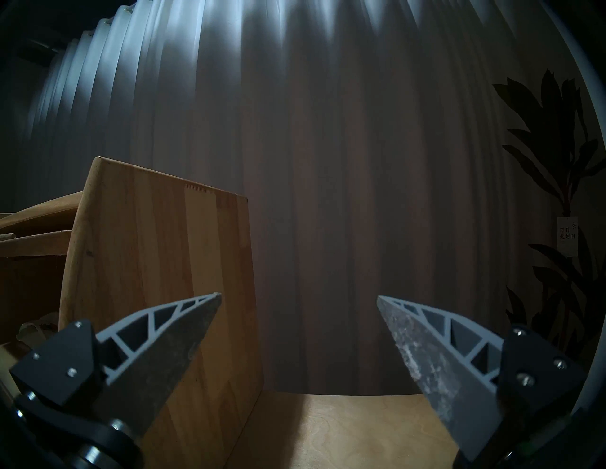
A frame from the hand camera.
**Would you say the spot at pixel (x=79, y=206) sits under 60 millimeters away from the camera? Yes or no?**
no

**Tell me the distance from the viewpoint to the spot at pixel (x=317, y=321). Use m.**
0.928

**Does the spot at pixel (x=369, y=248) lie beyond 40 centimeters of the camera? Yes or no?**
yes

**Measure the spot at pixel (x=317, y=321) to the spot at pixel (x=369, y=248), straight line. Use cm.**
36.4

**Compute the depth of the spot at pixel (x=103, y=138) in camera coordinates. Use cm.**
112.2

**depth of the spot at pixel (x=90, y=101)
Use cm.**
115.3

